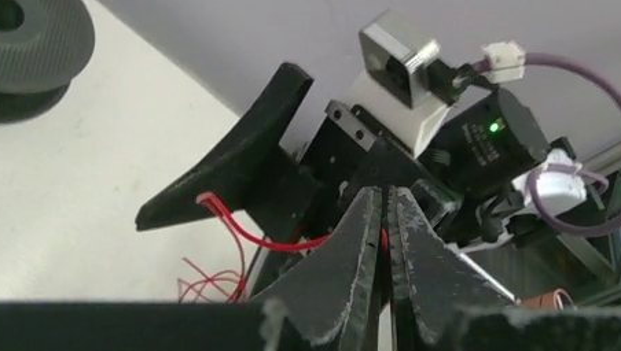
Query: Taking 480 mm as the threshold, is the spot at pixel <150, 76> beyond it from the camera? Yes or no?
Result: Yes.
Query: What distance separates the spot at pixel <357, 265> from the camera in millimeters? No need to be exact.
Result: Along the camera's viewing axis, the spot at pixel <357, 265> is 92 mm out.
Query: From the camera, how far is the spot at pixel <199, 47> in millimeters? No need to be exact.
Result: Looking through the camera, the spot at pixel <199, 47> is about 872 mm away.
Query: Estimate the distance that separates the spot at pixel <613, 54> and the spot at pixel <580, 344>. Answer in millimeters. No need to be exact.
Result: Straight-line distance, the spot at pixel <613, 54> to the spot at pixel <580, 344>: 774 mm.
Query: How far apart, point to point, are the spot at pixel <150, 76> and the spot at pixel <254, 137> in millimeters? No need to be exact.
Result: The actual distance between the spot at pixel <150, 76> and the spot at pixel <254, 137> is close to 520 mm.
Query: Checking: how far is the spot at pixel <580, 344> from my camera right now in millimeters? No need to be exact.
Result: The distance from the camera to the spot at pixel <580, 344> is 30 mm.
